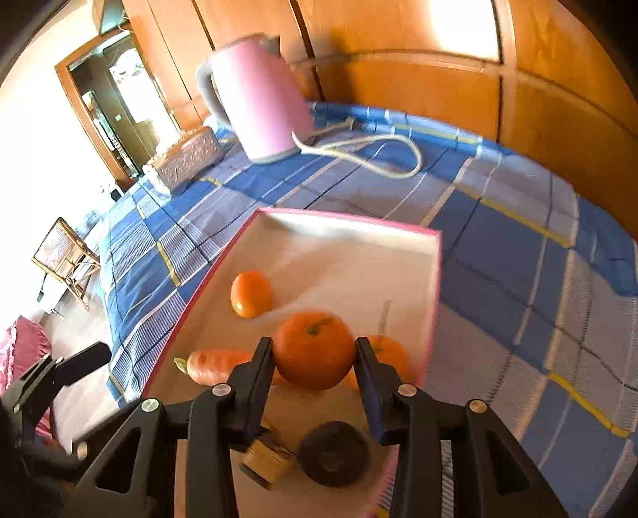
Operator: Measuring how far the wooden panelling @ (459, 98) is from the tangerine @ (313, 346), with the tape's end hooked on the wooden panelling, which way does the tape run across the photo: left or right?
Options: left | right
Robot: left
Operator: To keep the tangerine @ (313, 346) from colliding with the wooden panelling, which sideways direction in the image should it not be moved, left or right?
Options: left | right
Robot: right
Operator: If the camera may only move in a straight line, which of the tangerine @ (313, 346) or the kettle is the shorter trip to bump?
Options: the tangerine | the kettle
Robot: the tangerine
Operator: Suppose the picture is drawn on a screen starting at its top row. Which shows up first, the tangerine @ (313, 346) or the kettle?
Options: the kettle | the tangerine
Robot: the kettle
